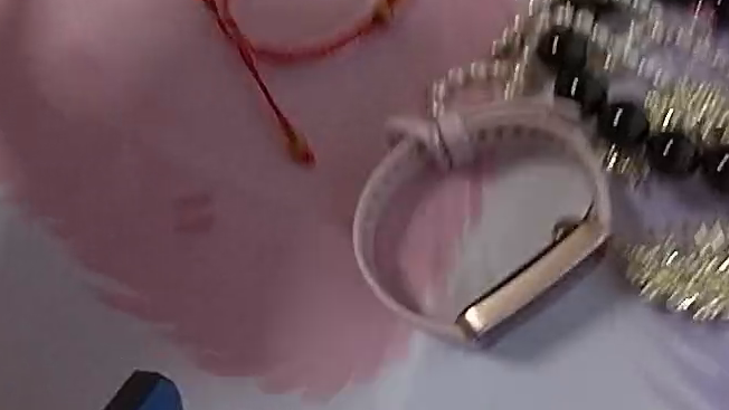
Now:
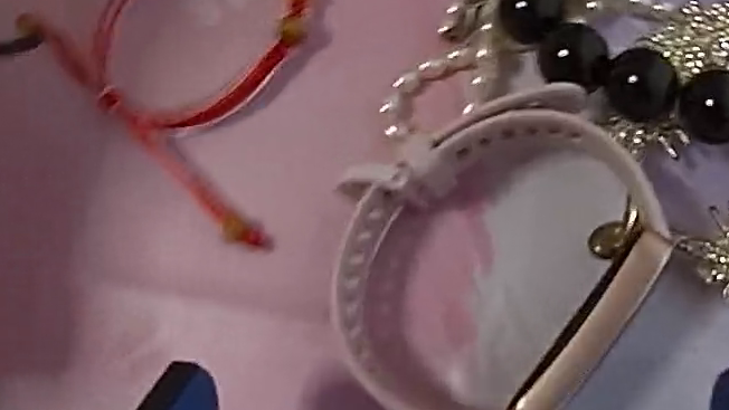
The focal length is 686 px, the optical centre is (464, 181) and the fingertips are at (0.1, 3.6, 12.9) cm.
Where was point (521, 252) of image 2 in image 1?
[503, 220]
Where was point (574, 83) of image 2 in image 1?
[575, 109]
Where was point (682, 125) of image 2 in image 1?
[645, 163]
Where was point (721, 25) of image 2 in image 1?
[697, 101]
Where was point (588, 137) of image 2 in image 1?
[575, 151]
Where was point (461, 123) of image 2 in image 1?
[486, 110]
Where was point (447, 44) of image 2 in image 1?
[493, 58]
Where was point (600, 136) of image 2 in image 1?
[584, 153]
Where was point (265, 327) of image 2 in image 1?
[297, 223]
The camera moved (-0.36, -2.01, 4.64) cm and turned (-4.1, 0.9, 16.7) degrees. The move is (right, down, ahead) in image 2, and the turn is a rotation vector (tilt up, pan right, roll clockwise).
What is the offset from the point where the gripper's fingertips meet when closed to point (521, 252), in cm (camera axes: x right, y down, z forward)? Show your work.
Match in image 1: (503, 220)
Lens distortion: small
With the camera's turn undone = (503, 220) rotated by (4.1, -0.9, -16.7) degrees = (495, 160)
Shift in y = 160 - 252 = -92 px
Pixels from centre = 160 - 181 = -21 px
Depth = (focal length * move down - pixels from centre * move ahead) / shift = (686 * (-2.01) - (-21) * 4.64) / (-92) = (-1378.86 - (-97.44)) / (-92) = -1281.42 / (-92) = 13.9 cm
Right of the camera = (x - centre x) * depth / focal length = (521 - 464) * 13.9 / 686 = 1.2 cm
Down from the camera = (y - centre y) * depth / focal length = (252 - 181) * 13.9 / 686 = 1.4 cm
Offset = (right, down, depth) - fingertips = (1.2, 1.4, 13.9) - (0.1, 3.6, 12.9) = (1.1, -2.2, 1.0) cm
Between the fingers? no
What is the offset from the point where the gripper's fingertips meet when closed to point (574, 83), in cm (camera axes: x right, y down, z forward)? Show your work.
Match in image 1: (575, 109)
Lens distortion: small
With the camera's turn undone = (575, 109) rotated by (4.1, -0.9, -16.7) degrees = (533, 32)
Shift in y = 32 - 83 = -51 px
Pixels from centre = 32 - 181 = -149 px
Depth = (focal length * move down - pixels from centre * move ahead) / shift = (686 * (-2.01) - (-149) * 4.64) / (-51) = (-1378.86 - (-691.36)) / (-51) = -687.5 / (-51) = 13.5 cm
Right of the camera = (x - centre x) * depth / focal length = (574 - 464) * 13.5 / 686 = 2.2 cm
Down from the camera = (y - centre y) * depth / focal length = (83 - 181) * 13.5 / 686 = -1.9 cm
Offset = (right, down, depth) - fingertips = (2.2, -1.9, 13.5) - (0.1, 3.6, 12.9) = (2.1, -5.5, 0.6) cm
Between the fingers? no
